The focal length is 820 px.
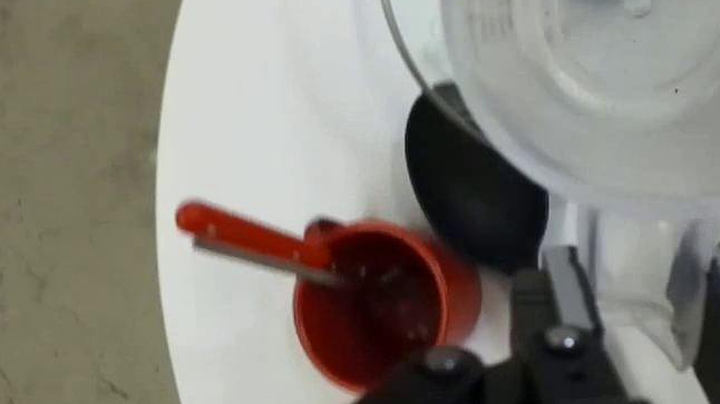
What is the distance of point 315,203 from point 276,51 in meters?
0.110

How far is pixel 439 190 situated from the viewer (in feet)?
1.568

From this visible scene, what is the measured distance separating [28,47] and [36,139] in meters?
0.194

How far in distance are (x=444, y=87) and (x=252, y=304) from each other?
0.678 feet

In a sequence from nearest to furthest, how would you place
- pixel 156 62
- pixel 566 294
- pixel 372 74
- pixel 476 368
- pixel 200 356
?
pixel 476 368 < pixel 566 294 < pixel 372 74 < pixel 200 356 < pixel 156 62

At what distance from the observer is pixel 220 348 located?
0.594 m

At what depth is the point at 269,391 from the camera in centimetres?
57.3

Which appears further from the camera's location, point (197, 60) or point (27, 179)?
point (27, 179)

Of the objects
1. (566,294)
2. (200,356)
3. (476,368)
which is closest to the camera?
(476,368)

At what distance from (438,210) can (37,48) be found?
1536 mm

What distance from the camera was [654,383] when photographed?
0.449 m

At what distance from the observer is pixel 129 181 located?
1.681 m

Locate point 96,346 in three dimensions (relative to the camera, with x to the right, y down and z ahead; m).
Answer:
(-0.509, 0.285, 1.697)

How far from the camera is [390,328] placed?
0.503 m

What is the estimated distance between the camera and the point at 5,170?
1.829 metres

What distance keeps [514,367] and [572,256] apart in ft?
0.123

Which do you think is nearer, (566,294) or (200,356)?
(566,294)

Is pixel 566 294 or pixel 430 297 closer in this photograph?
pixel 566 294

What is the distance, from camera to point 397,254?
0.483 m

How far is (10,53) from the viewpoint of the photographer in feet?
6.024

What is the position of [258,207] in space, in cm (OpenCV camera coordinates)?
(-6.9, 0.4, 58.2)

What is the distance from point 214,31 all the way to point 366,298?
0.237 meters

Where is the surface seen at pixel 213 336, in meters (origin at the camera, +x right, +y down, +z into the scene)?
(-0.101, 0.095, 0.597)
